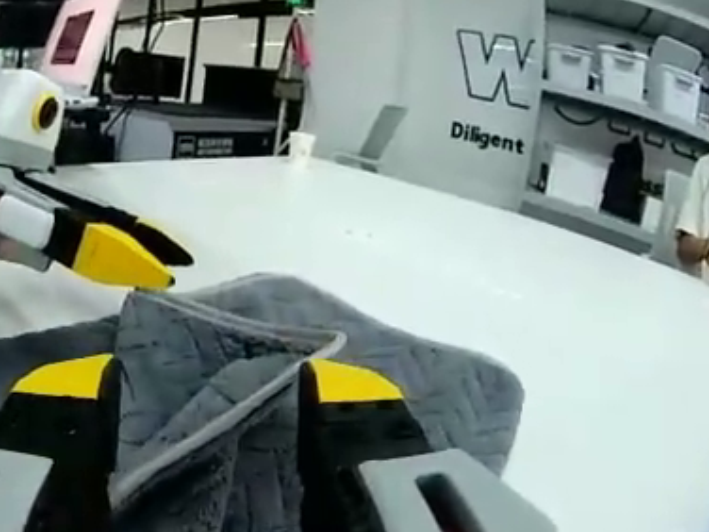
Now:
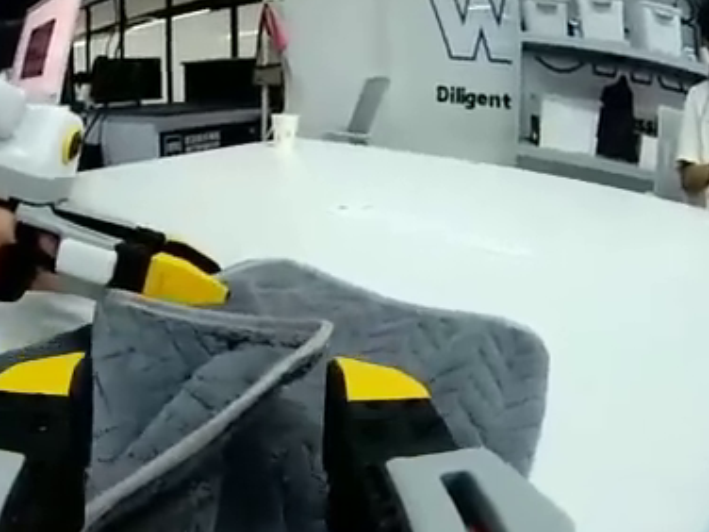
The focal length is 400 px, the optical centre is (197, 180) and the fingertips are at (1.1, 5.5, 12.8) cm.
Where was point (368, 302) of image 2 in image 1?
[366, 326]
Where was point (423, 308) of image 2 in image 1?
[416, 337]
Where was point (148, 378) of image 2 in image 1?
[170, 371]
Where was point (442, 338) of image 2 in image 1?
[430, 366]
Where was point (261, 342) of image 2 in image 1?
[277, 348]
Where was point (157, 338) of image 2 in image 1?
[180, 335]
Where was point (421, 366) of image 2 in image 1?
[408, 388]
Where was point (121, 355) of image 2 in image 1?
[145, 347]
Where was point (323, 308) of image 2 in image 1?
[325, 326]
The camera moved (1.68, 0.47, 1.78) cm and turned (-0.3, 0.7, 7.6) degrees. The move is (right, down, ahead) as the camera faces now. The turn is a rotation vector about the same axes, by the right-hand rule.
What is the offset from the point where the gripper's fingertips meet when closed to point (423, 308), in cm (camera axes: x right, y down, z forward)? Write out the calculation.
Match in image 1: (416, 337)
Lens distortion: too large to triangulate
Depth by eye ≈ 21.9 cm
Right of the camera ≈ 14.5 cm
Down from the camera ≈ 8.2 cm
From the fingertips = (right, down, depth) − fingertips = (14.5, 8.2, 21.9) − (1.1, 5.5, 12.8) = (13.4, 2.7, 9.1) cm
Between the fingers? no
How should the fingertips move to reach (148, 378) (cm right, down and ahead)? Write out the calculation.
Match in image 1: (170, 371)
Lens distortion: too large to triangulate
Depth by eye ≈ 16.8 cm
Right of the camera ≈ -2.3 cm
Down from the camera ≈ 9.1 cm
From the fingertips = (right, down, depth) − fingertips = (-2.3, 9.1, 16.8) − (1.1, 5.5, 12.8) = (-3.4, 3.6, 4.0) cm
Between the fingers? no
